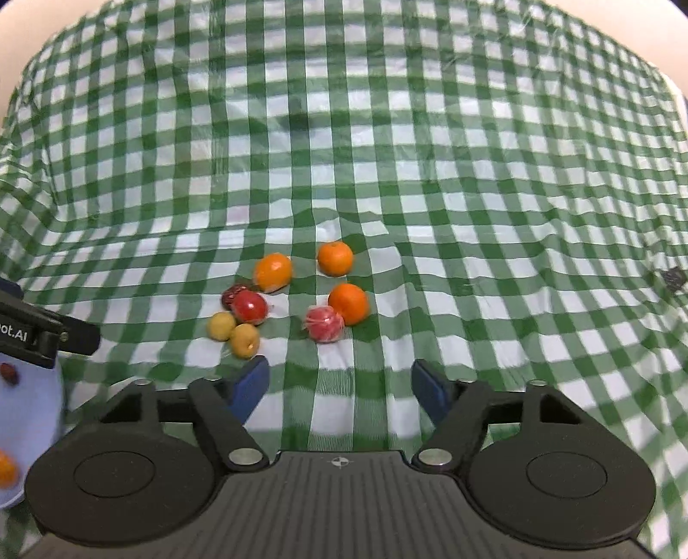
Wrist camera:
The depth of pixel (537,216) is 38.5 cm.
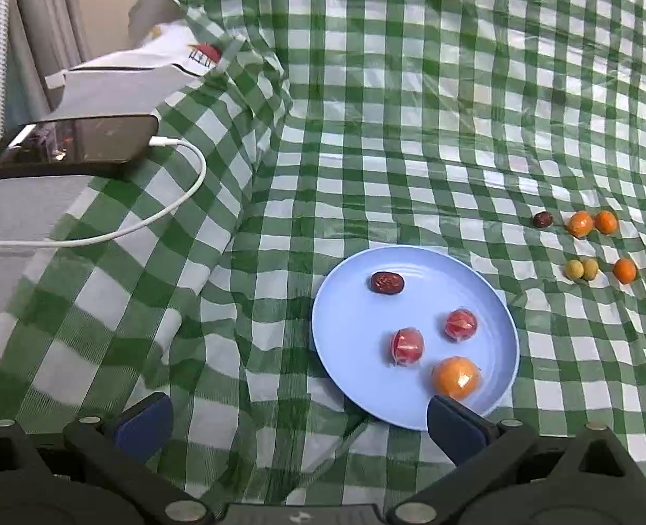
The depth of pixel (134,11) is 56.4 cm.
